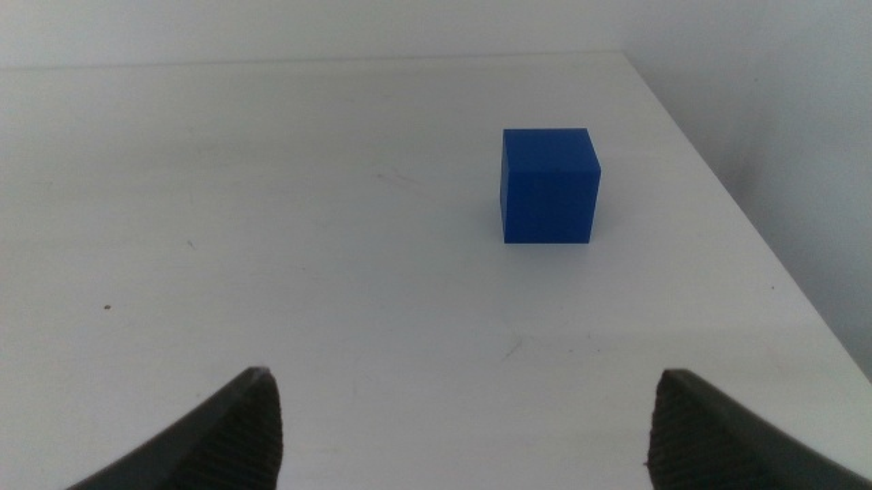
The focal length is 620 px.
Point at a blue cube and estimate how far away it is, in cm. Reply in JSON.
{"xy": [548, 184], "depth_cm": 34.5}
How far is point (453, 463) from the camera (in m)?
0.26
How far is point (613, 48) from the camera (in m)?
0.61
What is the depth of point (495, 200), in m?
0.41
